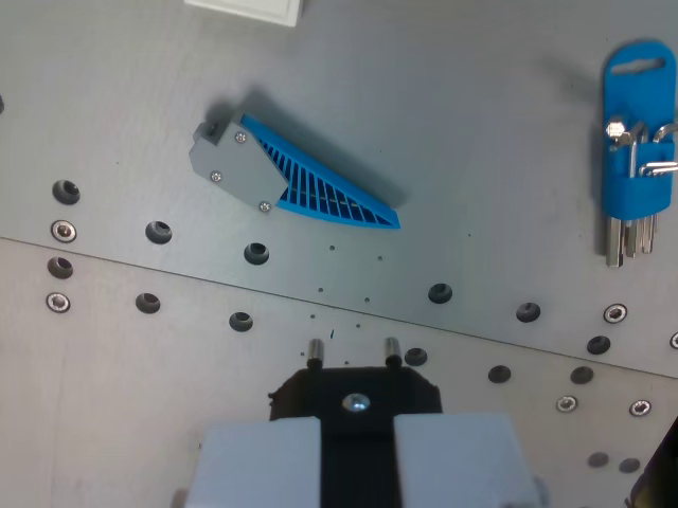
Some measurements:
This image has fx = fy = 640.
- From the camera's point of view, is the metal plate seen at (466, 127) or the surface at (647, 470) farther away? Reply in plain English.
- Looks like the surface at (647, 470).
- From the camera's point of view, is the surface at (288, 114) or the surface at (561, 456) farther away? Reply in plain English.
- Looks like the surface at (561, 456).
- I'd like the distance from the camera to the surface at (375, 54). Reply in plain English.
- Around 402 millimeters.
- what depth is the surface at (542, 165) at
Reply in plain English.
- Approximately 437 millimeters.
